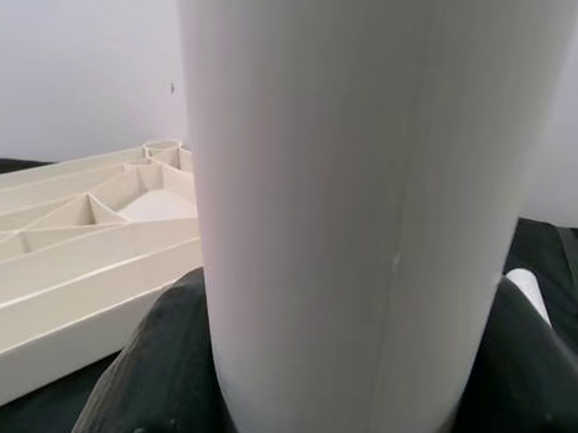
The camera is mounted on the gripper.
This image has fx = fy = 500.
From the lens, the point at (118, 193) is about 57cm away.
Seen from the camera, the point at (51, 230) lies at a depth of 45cm.
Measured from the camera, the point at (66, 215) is 49cm away.
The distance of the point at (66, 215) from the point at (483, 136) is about 50cm.
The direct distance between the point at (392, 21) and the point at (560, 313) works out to 37cm.
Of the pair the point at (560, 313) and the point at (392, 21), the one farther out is the point at (560, 313).
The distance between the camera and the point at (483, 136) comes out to 5cm.
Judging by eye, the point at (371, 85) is 5cm from the camera.
